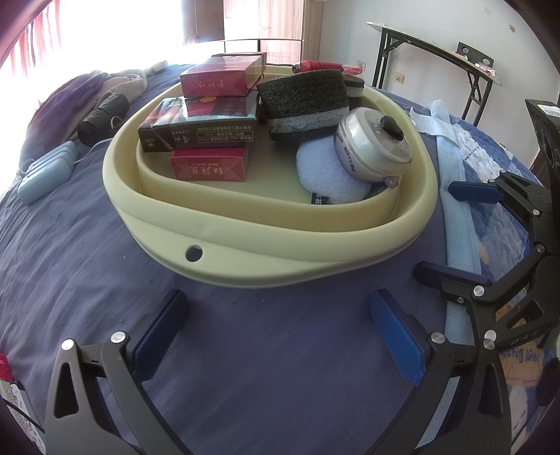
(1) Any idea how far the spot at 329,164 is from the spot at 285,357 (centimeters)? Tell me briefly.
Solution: The distance is about 12.2 centimeters.
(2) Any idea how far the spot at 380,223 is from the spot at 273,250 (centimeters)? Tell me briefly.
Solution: The distance is about 7.7 centimeters.
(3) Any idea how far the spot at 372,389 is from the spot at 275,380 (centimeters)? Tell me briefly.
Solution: The distance is about 5.6 centimeters.
